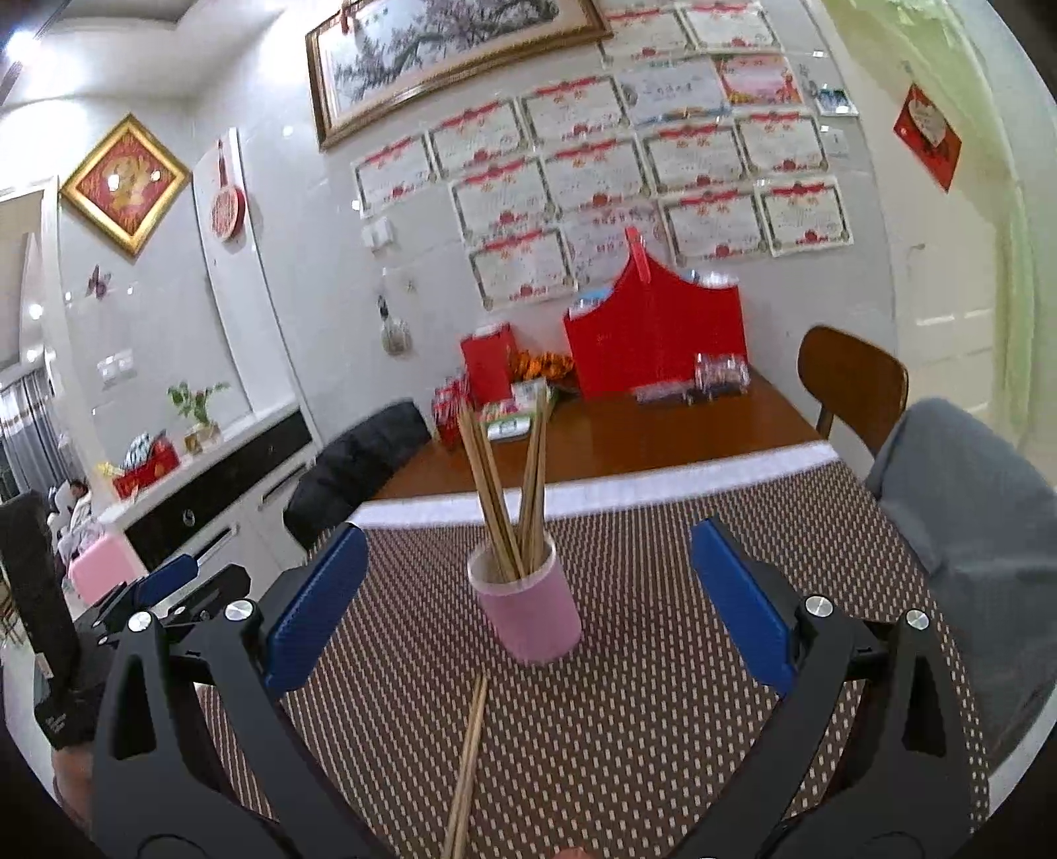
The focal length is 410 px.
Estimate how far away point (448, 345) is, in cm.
119.4
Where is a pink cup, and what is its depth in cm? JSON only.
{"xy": [534, 616], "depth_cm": 30.8}
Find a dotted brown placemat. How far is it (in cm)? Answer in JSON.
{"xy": [607, 750], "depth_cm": 22.5}
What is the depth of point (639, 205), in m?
0.932
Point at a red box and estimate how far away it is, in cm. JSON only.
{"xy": [489, 350], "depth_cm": 102.3}
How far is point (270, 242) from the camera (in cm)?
119.0
